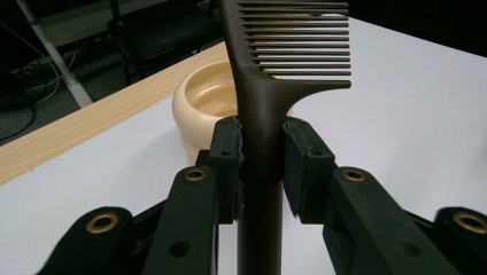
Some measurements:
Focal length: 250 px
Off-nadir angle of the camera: 42°
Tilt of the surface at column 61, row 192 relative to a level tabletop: 0°
